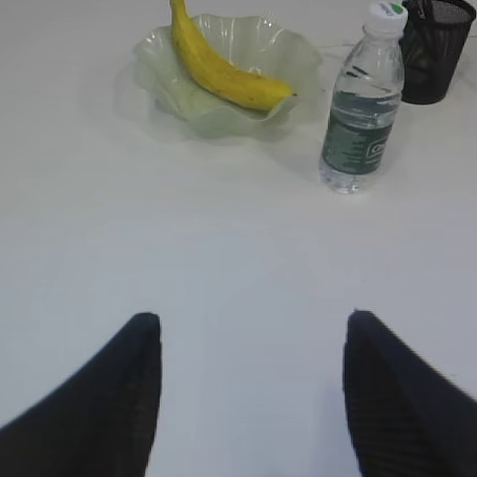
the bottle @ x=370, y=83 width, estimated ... 0.06 meters
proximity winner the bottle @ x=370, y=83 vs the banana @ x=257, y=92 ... the bottle
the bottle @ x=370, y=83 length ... 0.18 meters
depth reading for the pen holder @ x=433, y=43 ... 0.58 meters
